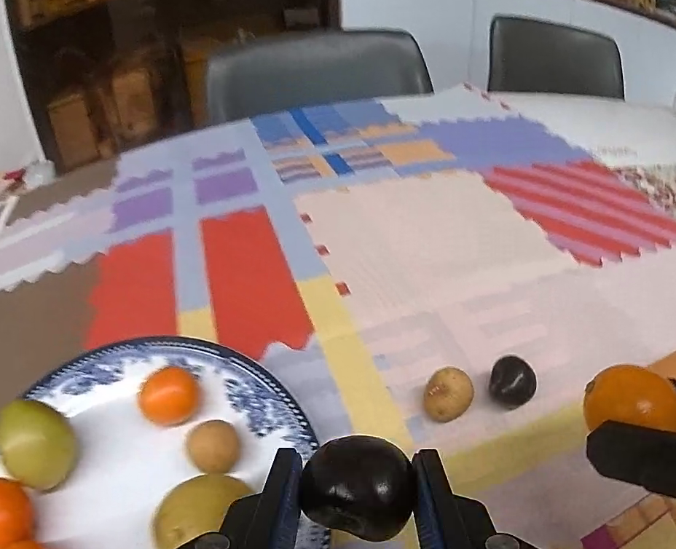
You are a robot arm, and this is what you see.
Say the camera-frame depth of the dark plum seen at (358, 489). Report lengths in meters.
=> 0.097
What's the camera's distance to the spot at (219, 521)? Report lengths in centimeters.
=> 14.1
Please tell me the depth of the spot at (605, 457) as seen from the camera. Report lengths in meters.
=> 0.116
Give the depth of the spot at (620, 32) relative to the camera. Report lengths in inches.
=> 48.0
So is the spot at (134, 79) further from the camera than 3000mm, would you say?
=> No.
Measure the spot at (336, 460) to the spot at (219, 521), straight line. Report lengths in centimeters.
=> 7.2
